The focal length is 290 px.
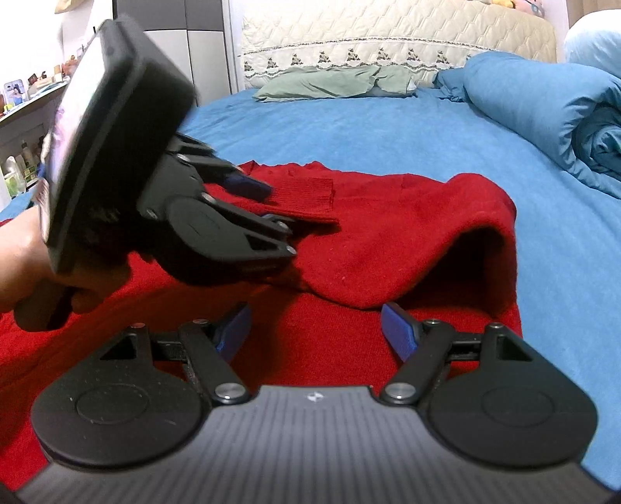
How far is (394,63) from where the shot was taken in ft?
3.95

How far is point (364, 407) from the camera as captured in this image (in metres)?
0.05

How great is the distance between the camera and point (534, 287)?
0.15 metres

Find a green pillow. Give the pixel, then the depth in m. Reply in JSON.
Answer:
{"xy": [334, 83], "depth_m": 0.995}

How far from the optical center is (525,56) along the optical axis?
92.6cm

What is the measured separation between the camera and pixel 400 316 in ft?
0.35

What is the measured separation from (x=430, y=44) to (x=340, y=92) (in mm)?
644

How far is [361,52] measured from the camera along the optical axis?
48.73 inches

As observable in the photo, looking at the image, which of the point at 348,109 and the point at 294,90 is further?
the point at 294,90

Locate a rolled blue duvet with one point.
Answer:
(551, 116)

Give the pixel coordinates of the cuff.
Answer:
(311, 196)

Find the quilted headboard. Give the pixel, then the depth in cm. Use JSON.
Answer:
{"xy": [388, 39], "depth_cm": 115.9}

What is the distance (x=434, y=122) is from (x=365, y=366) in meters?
0.61

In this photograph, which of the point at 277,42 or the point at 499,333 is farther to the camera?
the point at 277,42

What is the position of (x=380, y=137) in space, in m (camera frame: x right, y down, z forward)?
(0.114, -0.187, 0.474)

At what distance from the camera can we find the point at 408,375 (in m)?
0.06

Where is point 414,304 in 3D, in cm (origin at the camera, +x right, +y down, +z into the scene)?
(5.2, 3.2, 14.3)

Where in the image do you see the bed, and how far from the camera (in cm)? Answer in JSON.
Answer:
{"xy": [388, 128], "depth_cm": 53.6}

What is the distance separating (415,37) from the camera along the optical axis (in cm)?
110.8

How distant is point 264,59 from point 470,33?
45.19 inches

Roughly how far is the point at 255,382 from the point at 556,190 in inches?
14.78

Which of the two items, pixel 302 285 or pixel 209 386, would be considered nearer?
pixel 209 386
